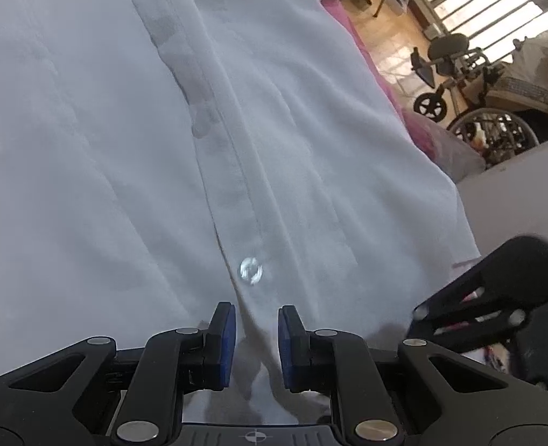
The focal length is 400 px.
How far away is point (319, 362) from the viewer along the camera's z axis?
0.321 ft

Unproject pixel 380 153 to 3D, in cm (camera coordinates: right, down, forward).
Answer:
(7.1, -4.6, 25.9)

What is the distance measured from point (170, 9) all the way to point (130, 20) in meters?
0.024

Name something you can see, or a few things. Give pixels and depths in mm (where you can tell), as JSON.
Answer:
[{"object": "wheelchair", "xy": [471, 103]}, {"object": "lowest button", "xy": [251, 271], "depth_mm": 167}]

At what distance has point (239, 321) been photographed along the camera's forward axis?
0.157 metres

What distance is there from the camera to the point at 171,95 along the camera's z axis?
0.174 m

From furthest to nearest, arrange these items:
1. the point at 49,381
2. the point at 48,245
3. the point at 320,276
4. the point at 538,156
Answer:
the point at 538,156
the point at 320,276
the point at 48,245
the point at 49,381

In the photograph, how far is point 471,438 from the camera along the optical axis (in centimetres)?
5.4

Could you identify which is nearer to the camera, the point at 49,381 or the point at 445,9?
the point at 49,381

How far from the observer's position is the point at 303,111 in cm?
22.8

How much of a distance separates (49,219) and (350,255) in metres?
0.153

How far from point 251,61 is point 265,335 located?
0.483 feet

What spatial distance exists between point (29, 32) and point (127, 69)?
0.049 m

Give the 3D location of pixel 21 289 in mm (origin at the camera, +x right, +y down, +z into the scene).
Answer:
(-78, 21, 106)

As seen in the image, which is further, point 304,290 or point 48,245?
point 304,290

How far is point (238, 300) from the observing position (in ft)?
0.525

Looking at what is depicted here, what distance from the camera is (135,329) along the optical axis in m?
0.131

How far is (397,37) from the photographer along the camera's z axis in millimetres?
2023
